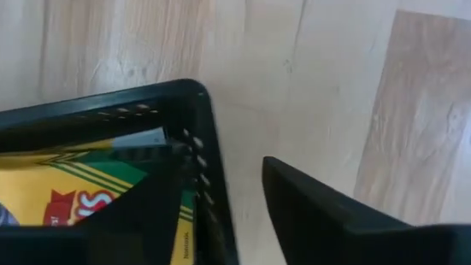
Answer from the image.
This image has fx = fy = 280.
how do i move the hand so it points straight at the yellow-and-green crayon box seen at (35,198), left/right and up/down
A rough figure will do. 7 centimeters to the left, 1 centimeter down
